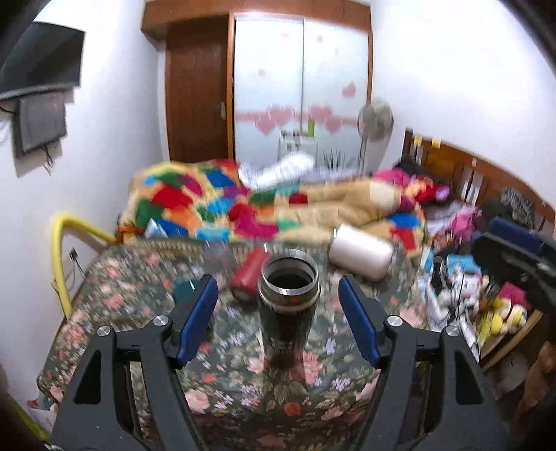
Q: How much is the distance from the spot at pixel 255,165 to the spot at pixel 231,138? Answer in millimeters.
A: 402 mm.
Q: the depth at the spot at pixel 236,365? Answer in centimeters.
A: 28.0 cm.
